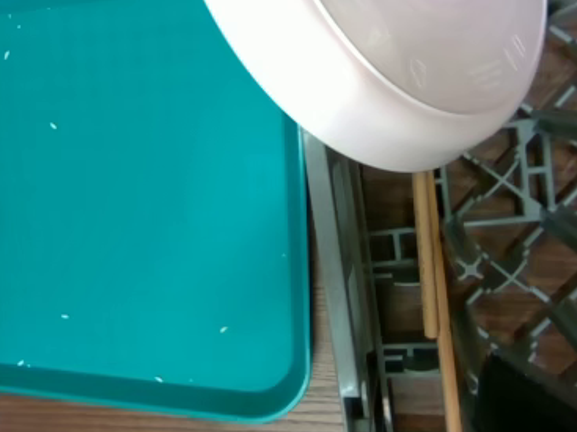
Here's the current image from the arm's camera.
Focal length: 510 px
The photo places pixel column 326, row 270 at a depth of 0.227 m.
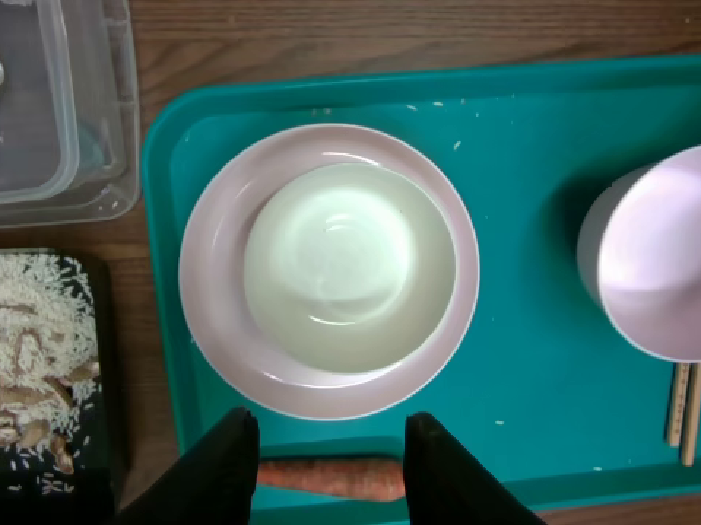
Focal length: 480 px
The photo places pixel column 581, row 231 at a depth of 0.311 m.
